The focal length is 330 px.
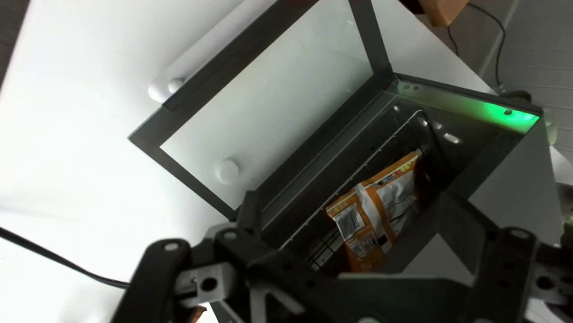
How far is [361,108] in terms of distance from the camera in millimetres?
424

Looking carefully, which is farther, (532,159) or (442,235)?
(532,159)

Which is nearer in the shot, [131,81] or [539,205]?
[131,81]

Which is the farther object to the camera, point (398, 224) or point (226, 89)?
point (398, 224)

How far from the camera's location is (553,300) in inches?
4.50

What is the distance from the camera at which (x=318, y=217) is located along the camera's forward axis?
440mm

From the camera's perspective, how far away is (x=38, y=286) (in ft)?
1.14

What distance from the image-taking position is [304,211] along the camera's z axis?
16.25 inches

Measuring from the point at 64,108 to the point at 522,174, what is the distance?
1.407 feet

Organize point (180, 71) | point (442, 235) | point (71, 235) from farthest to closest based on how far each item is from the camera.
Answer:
point (71, 235), point (180, 71), point (442, 235)

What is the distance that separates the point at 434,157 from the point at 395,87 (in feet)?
0.37

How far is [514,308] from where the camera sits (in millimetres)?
74

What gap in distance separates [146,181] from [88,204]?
5.9 cm

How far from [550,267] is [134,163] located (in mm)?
344

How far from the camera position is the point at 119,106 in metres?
0.32

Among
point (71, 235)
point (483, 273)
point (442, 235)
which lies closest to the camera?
point (483, 273)

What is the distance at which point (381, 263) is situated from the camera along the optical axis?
0.29m

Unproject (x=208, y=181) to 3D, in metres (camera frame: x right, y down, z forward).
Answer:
(-0.089, 0.021, 0.366)

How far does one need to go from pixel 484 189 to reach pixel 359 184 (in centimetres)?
12.2

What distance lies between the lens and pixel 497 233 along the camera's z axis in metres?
0.12

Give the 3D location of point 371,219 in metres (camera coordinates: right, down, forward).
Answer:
(0.091, 0.061, 0.362)

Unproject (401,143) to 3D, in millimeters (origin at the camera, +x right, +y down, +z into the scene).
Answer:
(160, -29, 470)

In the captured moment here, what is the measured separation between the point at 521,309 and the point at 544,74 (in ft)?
5.56
